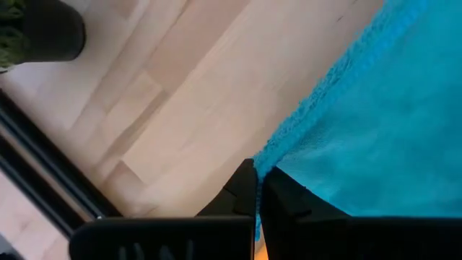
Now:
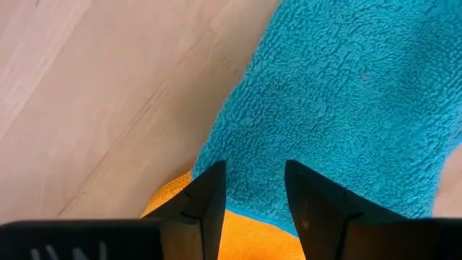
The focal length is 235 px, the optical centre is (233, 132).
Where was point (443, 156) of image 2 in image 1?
out of view
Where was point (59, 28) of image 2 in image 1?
[268, 114]
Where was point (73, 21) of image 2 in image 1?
[275, 111]
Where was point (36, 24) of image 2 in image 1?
[258, 111]
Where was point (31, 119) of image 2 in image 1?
[243, 154]
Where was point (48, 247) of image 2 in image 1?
on the gripper
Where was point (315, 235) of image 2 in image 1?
on the gripper
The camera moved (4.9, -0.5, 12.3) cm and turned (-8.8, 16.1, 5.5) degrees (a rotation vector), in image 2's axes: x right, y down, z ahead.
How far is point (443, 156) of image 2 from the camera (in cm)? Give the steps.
In image 1: out of view, so can't triangulate
Depth: about 13.5 cm
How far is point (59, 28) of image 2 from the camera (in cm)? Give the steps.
In image 1: (268, 114)
Lens distortion: small
Corrected for the turn = (268, 114) rotated by (8.8, -16.1, -5.5) degrees = (198, 77)
Disparity in x = 198 - 59 = 139 px
Pixels from centre = 198 - 233 = -35 px
Depth = (focal length * move right - pixels from centre * move ahead) / disparity = (235 * 4.9 - (-35) * 12.3) / 139 = (1151.5 - (-430.5)) / 139 = 1582 / 139 = 11.4 cm
